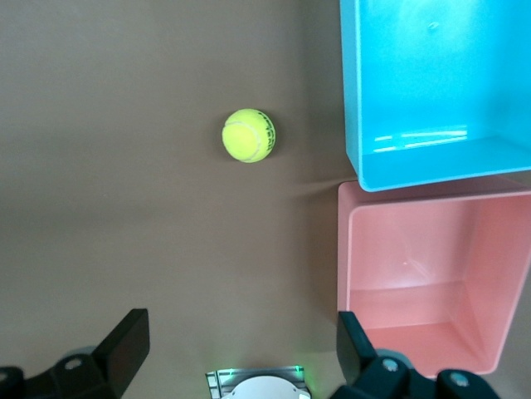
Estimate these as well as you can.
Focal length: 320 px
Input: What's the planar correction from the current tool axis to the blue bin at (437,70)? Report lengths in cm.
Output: 23.4 cm right / 19.8 cm up
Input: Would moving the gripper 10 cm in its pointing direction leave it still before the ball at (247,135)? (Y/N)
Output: Y
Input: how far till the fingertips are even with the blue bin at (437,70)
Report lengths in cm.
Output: 27.1 cm
